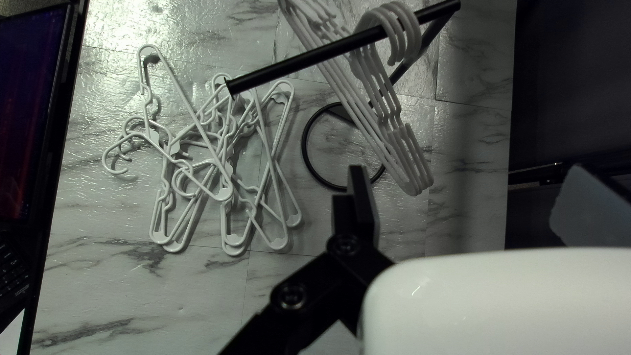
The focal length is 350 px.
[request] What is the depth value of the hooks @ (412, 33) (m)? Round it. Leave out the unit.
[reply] 0.28
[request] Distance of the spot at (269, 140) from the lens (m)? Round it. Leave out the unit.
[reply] 0.61
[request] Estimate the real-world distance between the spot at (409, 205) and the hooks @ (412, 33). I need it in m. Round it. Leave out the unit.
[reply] 0.40
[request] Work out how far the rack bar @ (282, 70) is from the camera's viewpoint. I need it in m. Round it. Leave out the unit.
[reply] 0.27
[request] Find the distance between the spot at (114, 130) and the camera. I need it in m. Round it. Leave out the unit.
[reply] 0.57
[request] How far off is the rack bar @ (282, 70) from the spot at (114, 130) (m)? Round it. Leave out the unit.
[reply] 0.43
